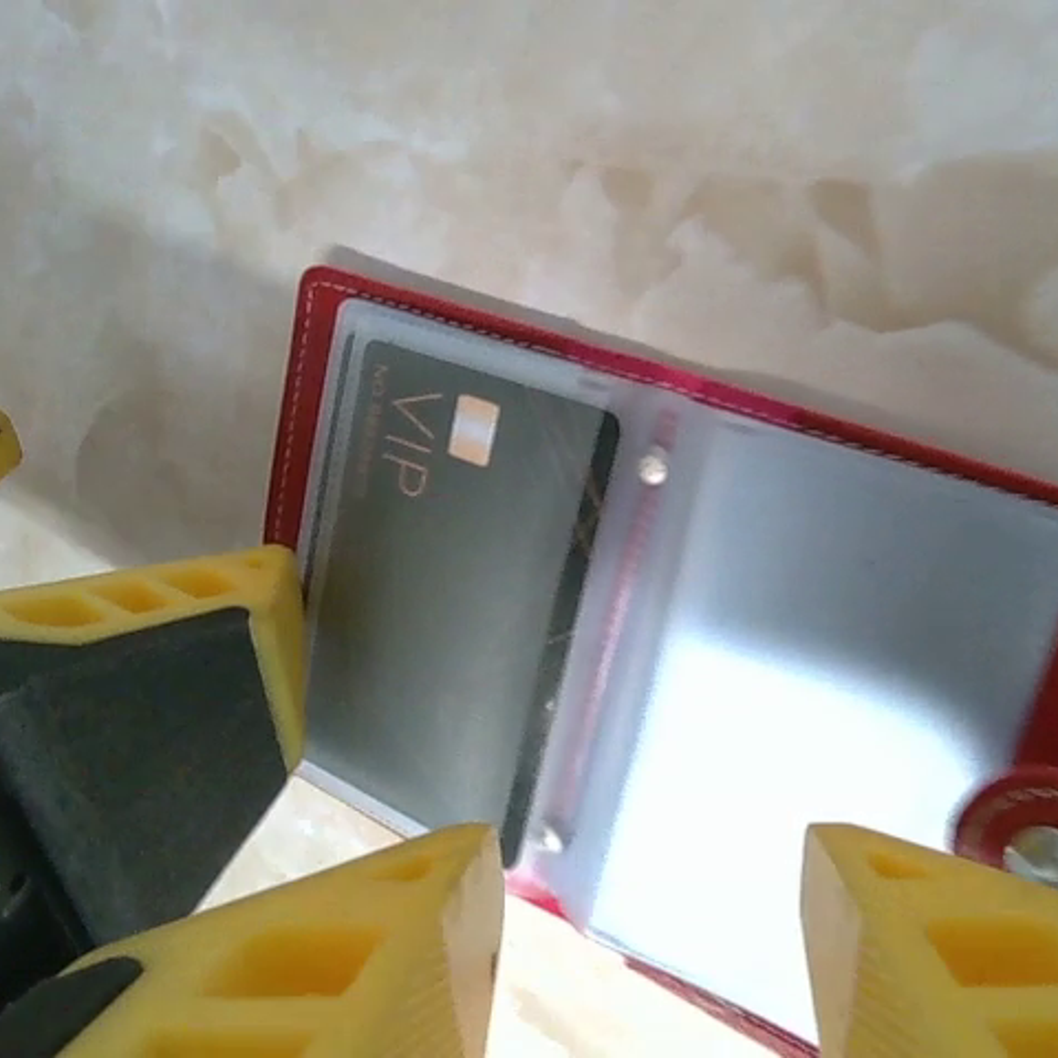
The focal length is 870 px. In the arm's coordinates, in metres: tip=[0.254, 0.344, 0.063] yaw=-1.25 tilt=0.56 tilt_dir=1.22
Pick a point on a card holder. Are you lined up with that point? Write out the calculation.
Card holder: pixel (867, 640)
Spot straight below the gripper: (796, 721)
Offset right in the picture ≈ 0.011 m
Offset up in the picture ≈ 0.014 m
Picture right, in the arm's axes = (cos(yaw), sin(yaw)) = (cos(-1.25), sin(-1.25)) = (0.315, -0.949)
Picture up, in the arm's axes = (-sin(yaw), cos(yaw)) = (0.949, 0.315)
Move = offset right × picture right + offset up × picture up = 0.011 × (0.315, -0.949) + 0.014 × (0.949, 0.315) = (0.017, -0.006) m
Goal = tip + move = (0.254, 0.344) + (0.017, -0.006) = (0.271, 0.338) m
Length of the move = √(0.017² + (-0.006)²) = 0.018 m
Lined up (within 0.02 m)? 0.018 < 0.02, so yes
